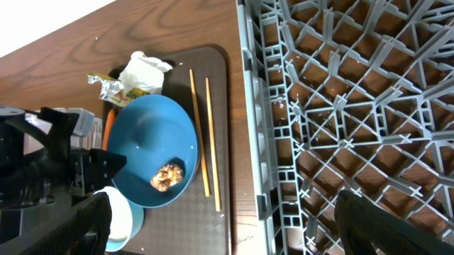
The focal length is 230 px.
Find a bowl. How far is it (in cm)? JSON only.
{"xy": [152, 137], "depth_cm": 46.8}
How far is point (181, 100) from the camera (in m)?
0.450
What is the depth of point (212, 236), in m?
0.401
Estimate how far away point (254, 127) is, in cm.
29.0
